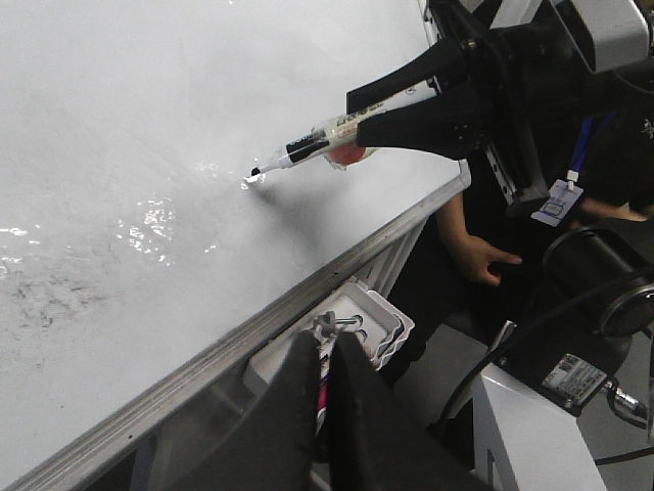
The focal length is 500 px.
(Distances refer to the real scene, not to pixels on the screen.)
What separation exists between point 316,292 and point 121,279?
15.4 centimetres

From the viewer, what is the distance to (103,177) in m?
0.260

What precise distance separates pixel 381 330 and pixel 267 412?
1.810 feet

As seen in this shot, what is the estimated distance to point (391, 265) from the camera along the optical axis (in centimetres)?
73.1

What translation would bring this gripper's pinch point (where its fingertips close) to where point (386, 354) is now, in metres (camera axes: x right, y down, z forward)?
(0.074, 0.128, 0.509)

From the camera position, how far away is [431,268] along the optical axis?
3.353 ft

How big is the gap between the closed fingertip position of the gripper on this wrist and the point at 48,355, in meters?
0.171

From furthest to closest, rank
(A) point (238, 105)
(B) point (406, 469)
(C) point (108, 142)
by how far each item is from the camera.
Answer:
(A) point (238, 105) > (C) point (108, 142) > (B) point (406, 469)

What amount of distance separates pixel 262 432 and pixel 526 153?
25.2cm

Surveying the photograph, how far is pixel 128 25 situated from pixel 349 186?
0.220 metres

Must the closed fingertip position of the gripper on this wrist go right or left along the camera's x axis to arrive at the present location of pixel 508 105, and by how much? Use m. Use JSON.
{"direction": "right", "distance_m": 0.102}

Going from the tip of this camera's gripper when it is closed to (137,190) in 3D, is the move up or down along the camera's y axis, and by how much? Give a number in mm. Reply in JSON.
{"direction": "up", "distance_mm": 51}

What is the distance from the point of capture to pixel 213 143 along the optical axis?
320 millimetres

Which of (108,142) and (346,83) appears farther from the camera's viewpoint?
(346,83)

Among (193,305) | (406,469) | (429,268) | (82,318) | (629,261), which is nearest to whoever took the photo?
(406,469)

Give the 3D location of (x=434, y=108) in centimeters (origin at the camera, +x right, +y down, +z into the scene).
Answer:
(6.2, -6.7, 29.0)

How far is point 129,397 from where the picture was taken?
257 millimetres

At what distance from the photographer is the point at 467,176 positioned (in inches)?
25.58

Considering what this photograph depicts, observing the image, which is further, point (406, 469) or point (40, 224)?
point (40, 224)

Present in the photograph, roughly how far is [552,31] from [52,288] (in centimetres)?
28.8

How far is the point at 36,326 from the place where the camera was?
0.744ft

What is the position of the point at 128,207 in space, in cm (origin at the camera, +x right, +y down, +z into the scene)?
(-10.6, -0.9, 26.9)

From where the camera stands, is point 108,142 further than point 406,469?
Yes

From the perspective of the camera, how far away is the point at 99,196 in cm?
25.7

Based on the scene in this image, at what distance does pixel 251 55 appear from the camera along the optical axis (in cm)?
35.6

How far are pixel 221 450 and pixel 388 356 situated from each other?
1.943ft

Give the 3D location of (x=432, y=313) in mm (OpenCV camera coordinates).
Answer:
(218, 184, 1047)
